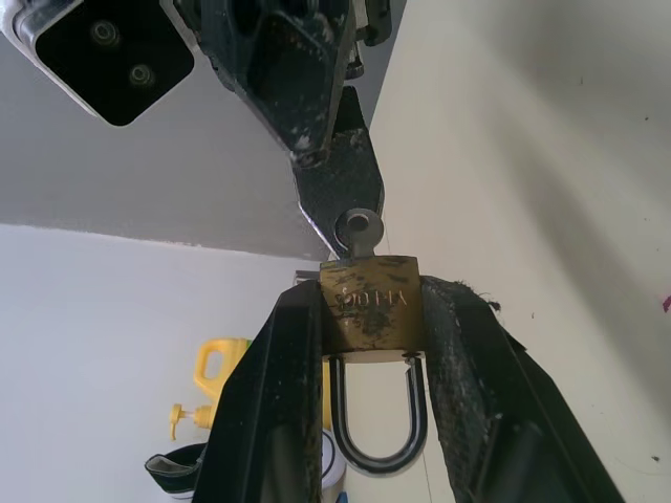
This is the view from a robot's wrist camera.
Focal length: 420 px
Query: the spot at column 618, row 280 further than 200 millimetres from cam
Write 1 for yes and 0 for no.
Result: 0
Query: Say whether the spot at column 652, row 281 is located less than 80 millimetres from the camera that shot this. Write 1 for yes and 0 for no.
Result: 0
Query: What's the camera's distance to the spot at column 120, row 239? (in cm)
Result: About 81.5 centimetres.
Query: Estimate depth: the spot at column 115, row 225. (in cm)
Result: About 79.7 centimetres.
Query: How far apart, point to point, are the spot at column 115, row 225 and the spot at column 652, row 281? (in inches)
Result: About 33.5 inches.
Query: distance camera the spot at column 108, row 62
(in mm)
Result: About 129 millimetres.
